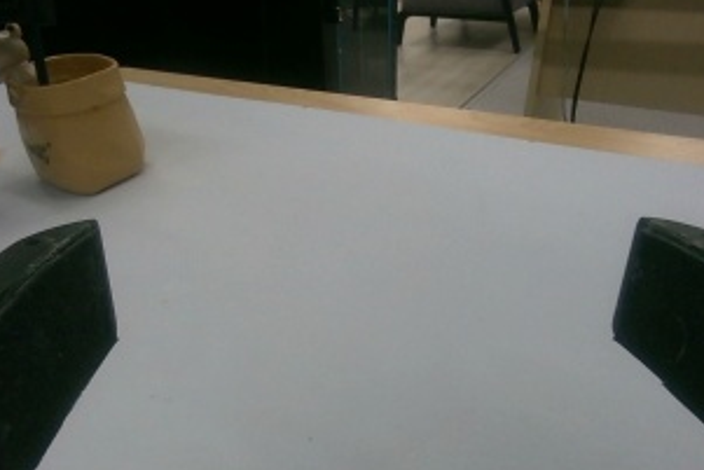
1. The tan cup: how wide? Roughly is fine. Tell me briefly.
I'd say 7 centimeters.
2. what depth is the tan cup at
Roughly is fine. Tell me briefly.
I'd say 32 centimeters.
